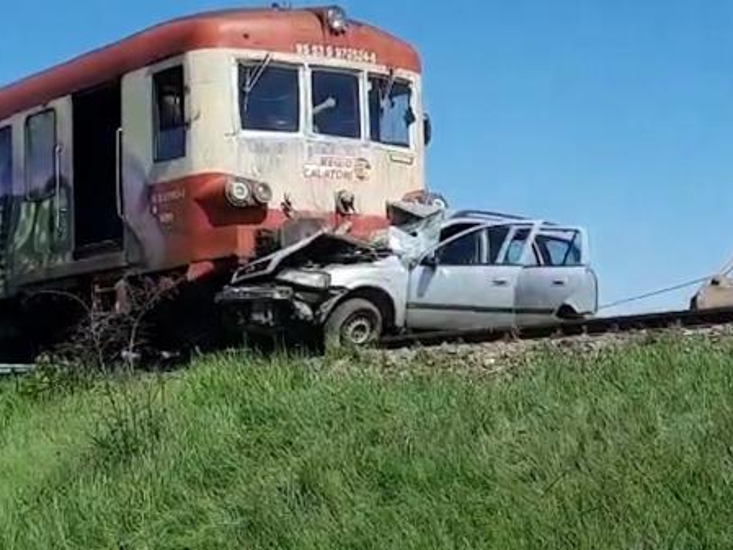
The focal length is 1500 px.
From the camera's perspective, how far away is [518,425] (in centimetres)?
738

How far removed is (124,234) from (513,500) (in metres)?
8.52

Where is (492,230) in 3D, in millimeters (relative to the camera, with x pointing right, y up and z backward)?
(1157, 406, -13846)

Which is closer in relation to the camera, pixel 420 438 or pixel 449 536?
pixel 449 536

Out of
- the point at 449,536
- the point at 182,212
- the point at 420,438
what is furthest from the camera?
the point at 182,212

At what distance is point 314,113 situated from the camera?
14057 millimetres

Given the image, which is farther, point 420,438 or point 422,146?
point 422,146

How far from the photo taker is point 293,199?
45.4 feet

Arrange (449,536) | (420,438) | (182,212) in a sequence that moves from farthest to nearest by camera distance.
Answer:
(182,212), (420,438), (449,536)

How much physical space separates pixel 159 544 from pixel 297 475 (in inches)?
30.5

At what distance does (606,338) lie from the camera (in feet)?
33.6

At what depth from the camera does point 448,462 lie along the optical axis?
7.05 m

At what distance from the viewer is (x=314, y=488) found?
7.41 meters

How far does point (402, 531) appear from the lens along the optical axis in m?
6.55

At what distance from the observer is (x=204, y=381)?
395 inches

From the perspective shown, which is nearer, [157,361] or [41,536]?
[41,536]

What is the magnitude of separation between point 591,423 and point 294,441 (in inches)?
74.2

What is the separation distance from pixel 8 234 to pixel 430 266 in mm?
5161

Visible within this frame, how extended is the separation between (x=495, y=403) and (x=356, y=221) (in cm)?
655

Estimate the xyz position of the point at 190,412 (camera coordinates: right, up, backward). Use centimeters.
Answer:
(-109, -85, -932)

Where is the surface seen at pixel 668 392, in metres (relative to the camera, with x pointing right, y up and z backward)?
(1.46, -0.57, -7.28)

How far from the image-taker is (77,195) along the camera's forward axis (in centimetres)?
1519

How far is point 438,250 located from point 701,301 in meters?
2.32
